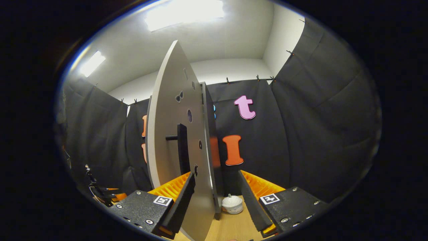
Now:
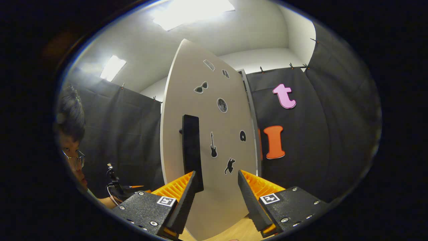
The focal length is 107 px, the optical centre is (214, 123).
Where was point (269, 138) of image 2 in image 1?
[228, 146]
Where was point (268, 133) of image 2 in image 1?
[227, 142]
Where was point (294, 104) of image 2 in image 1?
[253, 115]
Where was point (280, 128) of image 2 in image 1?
[238, 137]
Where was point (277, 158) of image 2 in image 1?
[236, 164]
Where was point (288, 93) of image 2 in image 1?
[249, 104]
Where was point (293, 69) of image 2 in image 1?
[258, 81]
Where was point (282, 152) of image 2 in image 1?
[240, 159]
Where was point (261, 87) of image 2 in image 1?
[223, 98]
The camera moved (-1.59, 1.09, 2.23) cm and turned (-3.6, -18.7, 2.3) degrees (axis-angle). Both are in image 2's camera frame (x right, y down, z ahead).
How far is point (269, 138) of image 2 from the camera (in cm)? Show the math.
Same point in image 1: (228, 146)
Lens distortion: too large to triangulate
Depth by eye: about 31.6 cm
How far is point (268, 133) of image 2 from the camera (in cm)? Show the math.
Same point in image 1: (227, 142)
Lens distortion: too large to triangulate
Depth by eye: about 32.2 cm
